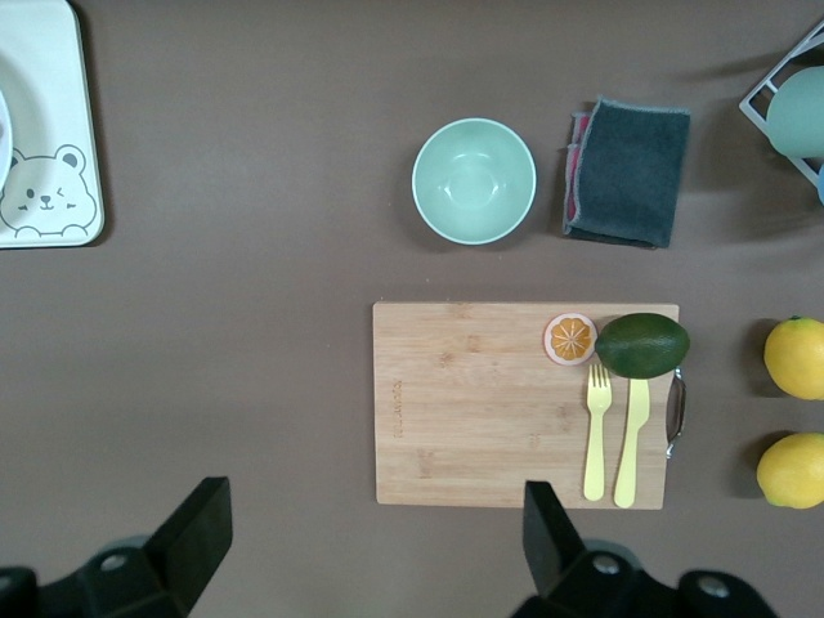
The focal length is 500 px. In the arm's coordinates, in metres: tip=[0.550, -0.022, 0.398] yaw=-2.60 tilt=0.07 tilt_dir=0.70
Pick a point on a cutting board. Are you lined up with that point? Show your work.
Cutting board: pixel (479, 417)
Spot straight below the gripper: (426, 320)
Offset right in the image ≈ 0.059 m
Offset up in the image ≈ -0.112 m
Image right, in the arm's axes = (cos(yaw), sin(yaw)) = (cos(-2.60), sin(-2.60)) = (-0.857, -0.516)
Image up, in the arm's axes = (-sin(yaw), cos(yaw)) = (0.516, -0.857)
Move = offset right × image right + offset up × image up = 0.059 × (-0.857, -0.516) + (-0.112) × (0.516, -0.857) = (-0.108, 0.066) m
Goal = tip + move = (0.550, -0.022) + (-0.108, 0.066) = (0.442, 0.044) m
Length of the move = √((-0.108)² + 0.066²) = 0.127 m
Lined up (within 0.02 m)? 0.127 ≥ 0.02, so no
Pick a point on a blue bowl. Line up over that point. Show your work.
Blue bowl: pixel (473, 173)
Spot straight below the gripper: (426, 320)
Offset right in the image ≈ 0.050 m
Offset up in the image ≈ 0.158 m
Image right, in the arm's axes = (cos(yaw), sin(yaw)) = (cos(-2.60), sin(-2.60)) = (-0.857, -0.516)
Image up, in the arm's axes = (-sin(yaw), cos(yaw)) = (0.516, -0.857)
Move = offset right × image right + offset up × image up = 0.050 × (-0.857, -0.516) + 0.158 × (0.516, -0.857) = (0.039, -0.161) m
Goal = tip + move = (0.550, -0.022) + (0.039, -0.161) = (0.589, -0.183) m
Length of the move = √(0.039² + (-0.161)²) = 0.166 m
Already lined up (within 0.02 m)? 0.166 ≥ 0.02, so no
